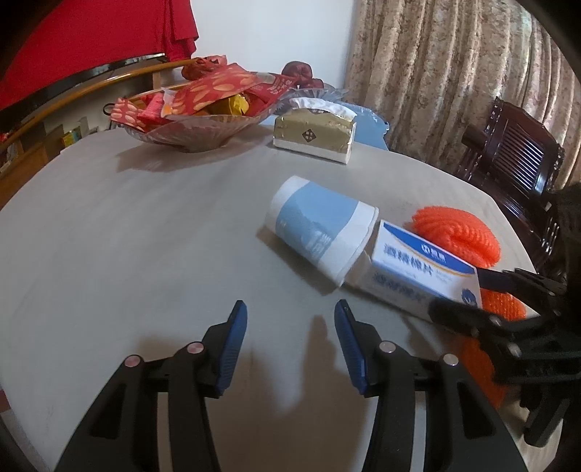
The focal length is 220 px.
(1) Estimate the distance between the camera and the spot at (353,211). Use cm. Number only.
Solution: 15.5
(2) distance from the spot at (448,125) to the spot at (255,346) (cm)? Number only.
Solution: 205.5
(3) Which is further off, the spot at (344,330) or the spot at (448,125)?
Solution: spot at (448,125)
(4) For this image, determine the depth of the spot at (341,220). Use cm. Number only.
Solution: 14.9
